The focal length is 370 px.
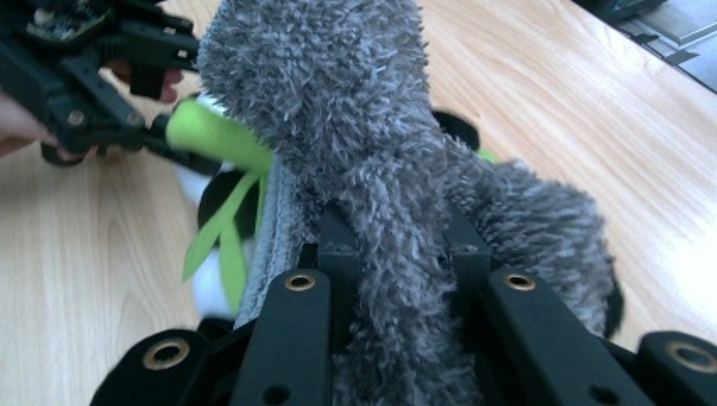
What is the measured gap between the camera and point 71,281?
0.763 ft

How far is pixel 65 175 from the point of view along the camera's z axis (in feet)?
0.911

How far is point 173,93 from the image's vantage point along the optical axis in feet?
0.828

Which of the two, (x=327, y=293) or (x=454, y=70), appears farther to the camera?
(x=454, y=70)

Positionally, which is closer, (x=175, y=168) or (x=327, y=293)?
(x=327, y=293)

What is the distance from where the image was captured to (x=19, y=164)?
11.19 inches

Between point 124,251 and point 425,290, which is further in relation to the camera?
point 124,251

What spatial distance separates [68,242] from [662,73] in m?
0.491

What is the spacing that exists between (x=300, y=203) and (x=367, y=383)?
48 mm

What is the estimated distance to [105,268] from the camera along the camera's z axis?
23.7 cm

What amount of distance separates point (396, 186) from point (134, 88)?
0.232 meters

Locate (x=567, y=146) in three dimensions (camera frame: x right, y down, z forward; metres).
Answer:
(0.161, -0.043, 0.281)

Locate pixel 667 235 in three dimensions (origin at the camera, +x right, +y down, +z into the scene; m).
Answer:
(0.203, 0.022, 0.240)

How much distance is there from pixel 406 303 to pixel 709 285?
0.836 feet

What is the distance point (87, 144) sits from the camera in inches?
6.64

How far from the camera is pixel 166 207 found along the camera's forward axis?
10.25 inches

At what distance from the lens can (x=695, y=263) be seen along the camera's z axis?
0.230 meters

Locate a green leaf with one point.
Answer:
(230, 261)
